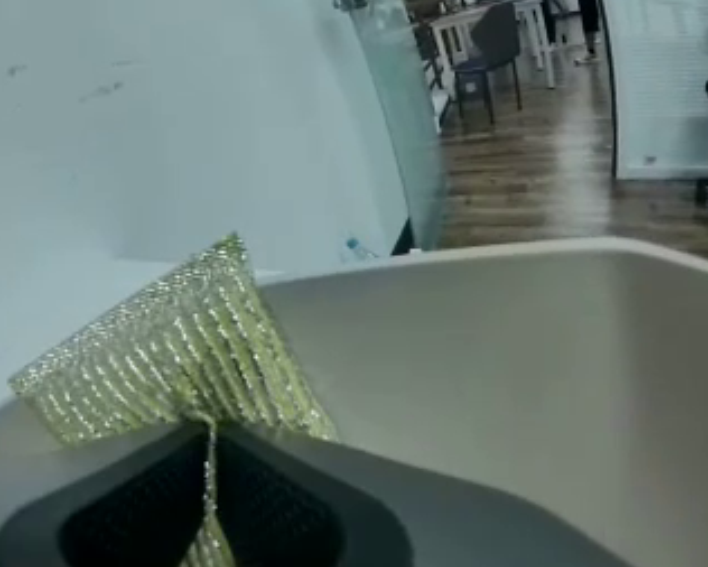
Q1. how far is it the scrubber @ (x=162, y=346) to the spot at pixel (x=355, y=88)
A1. ~120.3 centimeters

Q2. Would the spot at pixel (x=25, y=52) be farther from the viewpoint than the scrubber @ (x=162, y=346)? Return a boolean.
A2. true

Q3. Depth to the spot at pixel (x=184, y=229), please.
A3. ~52.2 centimeters

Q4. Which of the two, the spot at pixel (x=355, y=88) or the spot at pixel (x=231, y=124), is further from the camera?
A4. the spot at pixel (x=355, y=88)

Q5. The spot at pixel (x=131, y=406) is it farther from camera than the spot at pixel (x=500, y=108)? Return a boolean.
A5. false

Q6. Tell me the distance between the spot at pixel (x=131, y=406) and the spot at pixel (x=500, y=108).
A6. ~328.3 centimeters

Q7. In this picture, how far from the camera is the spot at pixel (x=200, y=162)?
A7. ~54.1 centimeters

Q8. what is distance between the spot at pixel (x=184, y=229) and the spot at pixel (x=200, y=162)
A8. ~13.2 centimeters

